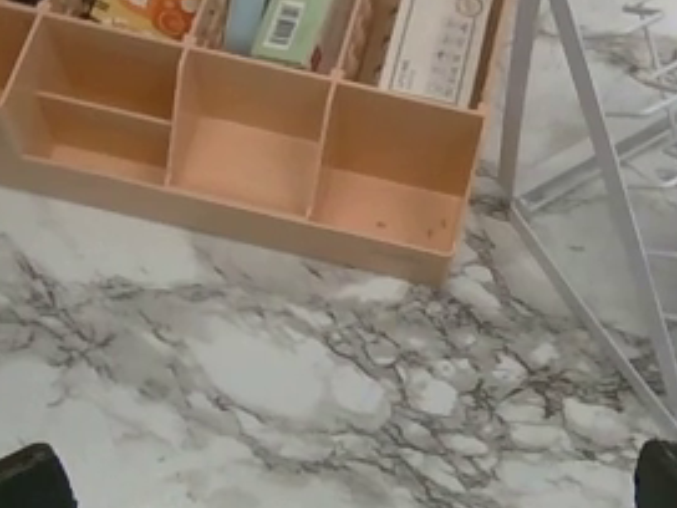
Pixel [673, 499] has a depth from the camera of 13 centimeters.
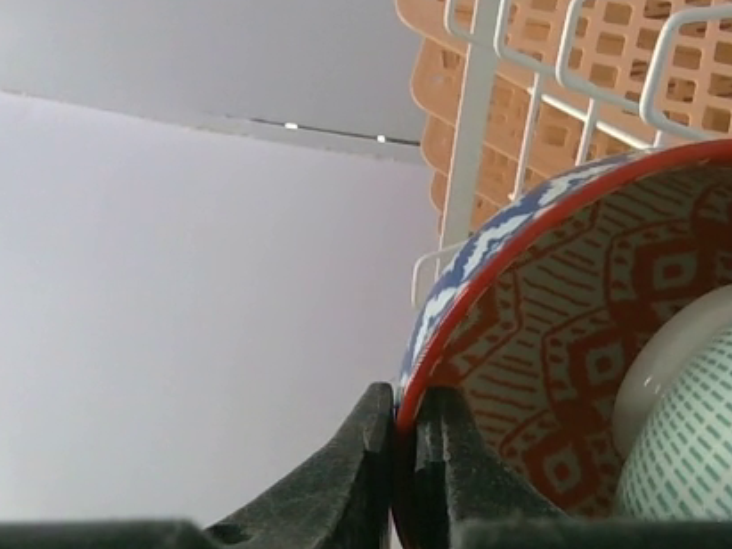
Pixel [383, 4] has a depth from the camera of 54 centimeters.
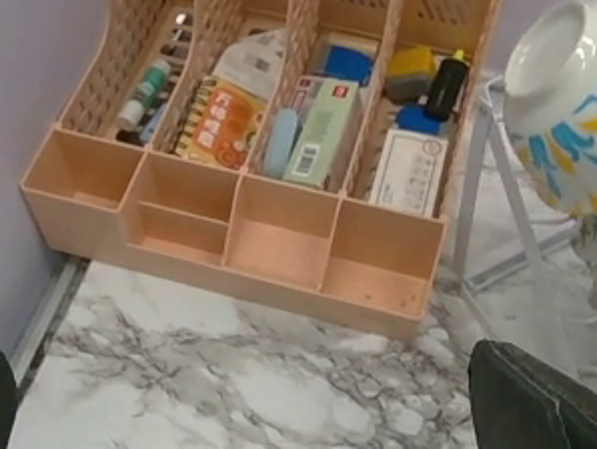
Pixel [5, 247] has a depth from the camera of 61 centimeters.
